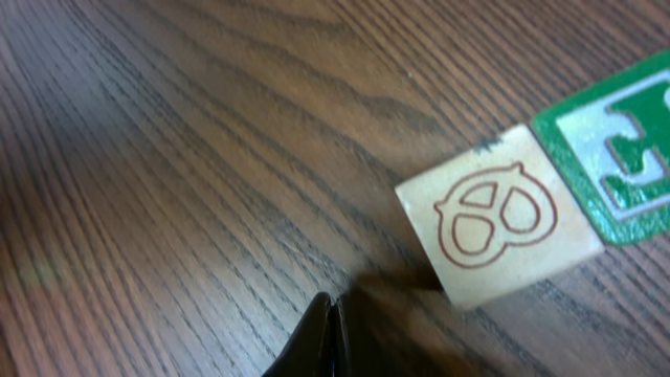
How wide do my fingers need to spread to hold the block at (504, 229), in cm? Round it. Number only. 3
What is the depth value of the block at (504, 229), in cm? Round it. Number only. 7
